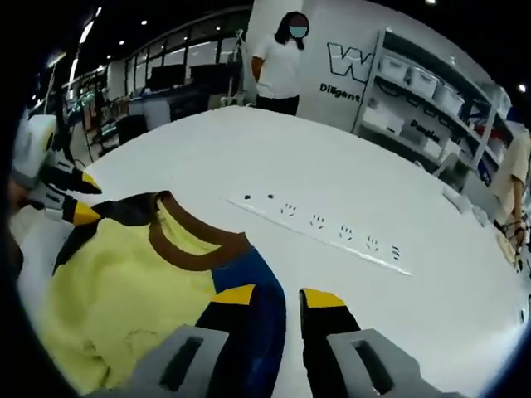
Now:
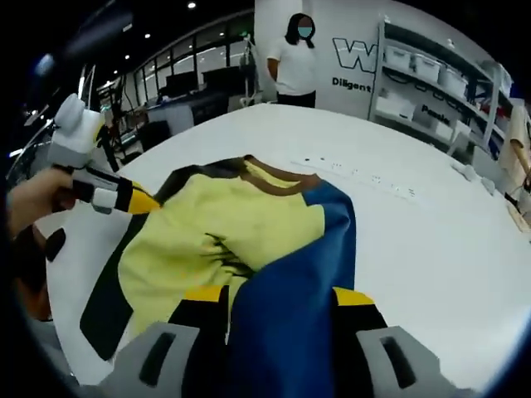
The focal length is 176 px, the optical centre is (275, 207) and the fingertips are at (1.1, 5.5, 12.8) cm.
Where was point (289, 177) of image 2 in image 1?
[208, 236]
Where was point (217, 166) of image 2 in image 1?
[133, 204]
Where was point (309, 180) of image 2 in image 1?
[231, 245]
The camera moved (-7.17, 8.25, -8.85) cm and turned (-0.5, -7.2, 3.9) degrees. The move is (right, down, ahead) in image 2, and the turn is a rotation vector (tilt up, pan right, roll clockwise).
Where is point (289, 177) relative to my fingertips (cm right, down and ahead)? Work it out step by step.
Same point in image 1: (208, 236)
Lens distortion: small
Without the rotation = (208, 236) rotated by (0.5, 7.2, -3.9) degrees = (234, 237)
Disparity in y = 237 − 177 = 60 px
Pixels from centre = 237 − 207 = 30 px
Depth = (focal length × move down − pixels from centre × move ahead) / disparity = (176 × 8.25 − 30 × (-8.85)) / 60 = (1452 − (-265.5)) / 60 = 1717.5 / 60 = 28.6 cm
Right of the camera = (x − centre x) × depth / focal length = (289 − 275) × 28.6 / 176 = 2.3 cm
Down from the camera = (y − centre y) × depth / focal length = (177 − 207) × 28.6 / 176 = -4.9 cm
Offset = (right, down, depth) − fingertips = (2.3, -4.9, 28.6) − (1.1, 5.5, 12.8) = (1.2, -10.4, 15.8) cm
Would the fingertips close on that exact spot? no
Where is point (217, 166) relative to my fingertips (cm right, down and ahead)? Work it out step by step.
Same point in image 1: (133, 204)
Lens distortion: too large to triangulate
Depth ≈ 30.2 cm
Right of the camera ≈ -10.4 cm
Down from the camera ≈ -7.6 cm
Offset = (right, down, depth) − fingertips = (-10.4, -7.6, 30.2) − (1.1, 5.5, 12.8) = (-11.5, -13.1, 17.4) cm
Would the fingertips close on that exact spot? no
